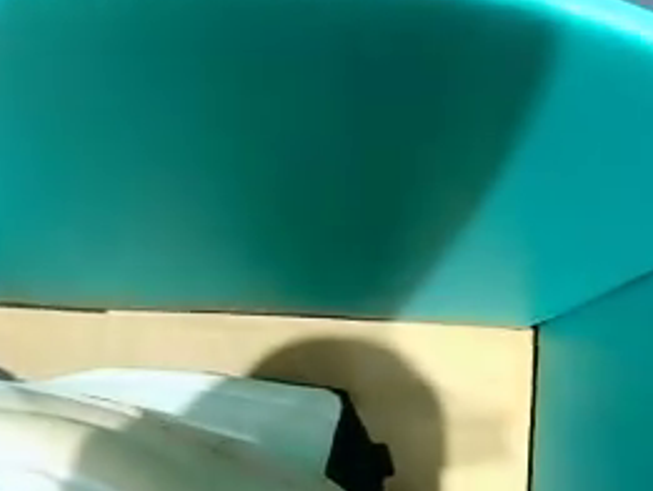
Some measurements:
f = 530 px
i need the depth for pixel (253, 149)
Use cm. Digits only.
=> 7.6
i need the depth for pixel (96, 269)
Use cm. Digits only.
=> 12.8
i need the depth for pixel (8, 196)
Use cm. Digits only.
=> 8.8
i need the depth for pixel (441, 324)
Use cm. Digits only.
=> 16.9
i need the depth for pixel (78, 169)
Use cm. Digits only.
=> 8.0
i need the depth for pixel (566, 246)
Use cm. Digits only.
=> 10.0
